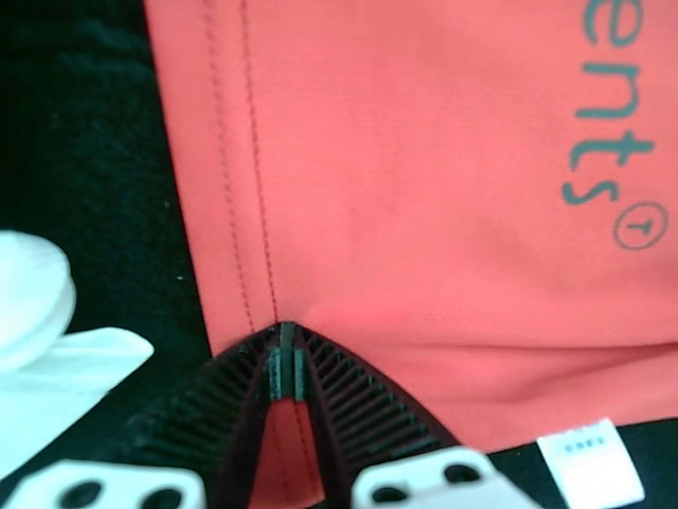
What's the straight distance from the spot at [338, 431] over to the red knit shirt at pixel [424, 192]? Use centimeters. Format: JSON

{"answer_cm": 6.5}

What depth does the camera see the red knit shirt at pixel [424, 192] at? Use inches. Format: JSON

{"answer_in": 5.0}

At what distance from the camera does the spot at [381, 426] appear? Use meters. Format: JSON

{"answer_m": 0.089}

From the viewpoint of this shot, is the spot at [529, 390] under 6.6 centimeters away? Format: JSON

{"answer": false}

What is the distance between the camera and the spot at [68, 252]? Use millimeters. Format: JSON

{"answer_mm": 123}

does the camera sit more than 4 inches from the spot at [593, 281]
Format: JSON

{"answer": true}

